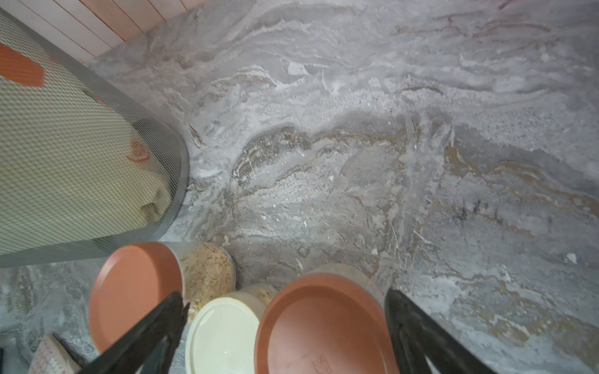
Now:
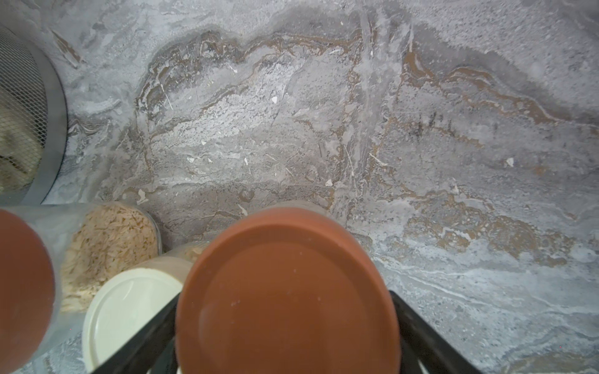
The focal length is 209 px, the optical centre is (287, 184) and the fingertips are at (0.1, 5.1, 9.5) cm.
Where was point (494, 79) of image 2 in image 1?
[543, 174]
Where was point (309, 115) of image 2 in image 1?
[359, 192]
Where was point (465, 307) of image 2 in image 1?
out of view
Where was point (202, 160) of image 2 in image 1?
[272, 218]
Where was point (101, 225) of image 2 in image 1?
[201, 260]
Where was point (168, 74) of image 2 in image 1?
[255, 154]
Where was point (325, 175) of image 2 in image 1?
[371, 244]
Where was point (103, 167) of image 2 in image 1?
[204, 215]
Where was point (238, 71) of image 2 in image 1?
[304, 155]
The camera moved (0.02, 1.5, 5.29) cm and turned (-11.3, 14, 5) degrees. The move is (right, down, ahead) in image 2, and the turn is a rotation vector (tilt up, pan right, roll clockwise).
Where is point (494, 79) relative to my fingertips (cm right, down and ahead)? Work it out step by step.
In image 1: (543, 174)
Lens distortion: small
Without the rotation = (543, 174) rotated by (11.3, -14, -5) degrees = (446, 122)
Shift in x = 446 - 494 = -48 px
Pixels from centre = 446 - 287 = 159 px
Depth = (focal length · move right - pixels from centre · move ahead) / shift = (209 · 0.02 - 159 · 5.29) / (-48) = (4.18 - 841.11) / (-48) = -836.93 / (-48) = 17.4 cm
Right of the camera ≈ 17.3 cm
Down from the camera ≈ -8.2 cm
Offset = (right, down, depth) - fingertips = (17.3, -8.2, 17.4) - (0.1, 5.1, 9.5) = (17.2, -13.3, 7.9) cm
Between the fingers? no
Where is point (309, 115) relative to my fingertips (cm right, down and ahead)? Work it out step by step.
In image 1: (359, 192)
Lens distortion: small, but non-square pixels can throw off triangulation
Depth by eye ≈ 18.9 cm
Right of the camera ≈ 2.0 cm
Down from the camera ≈ -5.9 cm
Offset = (right, down, depth) - fingertips = (2.0, -5.9, 18.9) - (0.1, 5.1, 9.5) = (1.9, -11.0, 9.4) cm
Between the fingers? no
